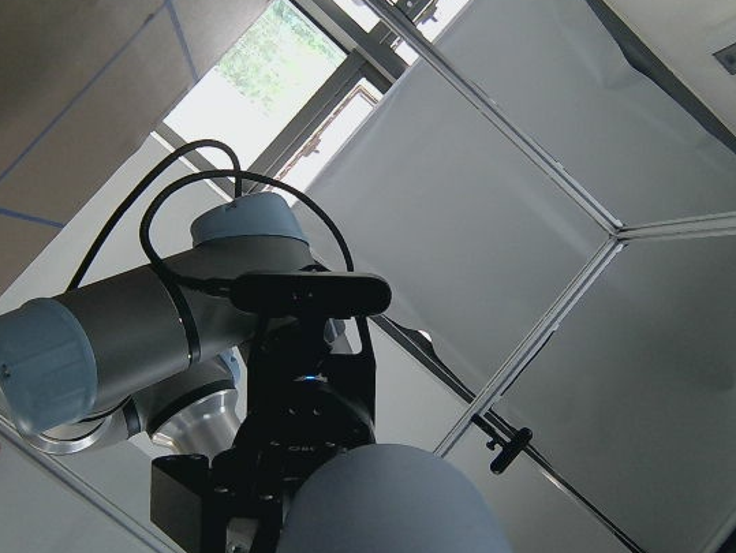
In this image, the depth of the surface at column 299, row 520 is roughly 0.22 m.
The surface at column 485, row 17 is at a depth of 2.61 m.
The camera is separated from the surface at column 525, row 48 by 2.64 m.
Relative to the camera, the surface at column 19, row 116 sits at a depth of 0.79 m.
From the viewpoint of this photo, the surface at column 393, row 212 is 2.53 m away.
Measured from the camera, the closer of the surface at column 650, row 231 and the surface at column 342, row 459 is the surface at column 342, row 459.
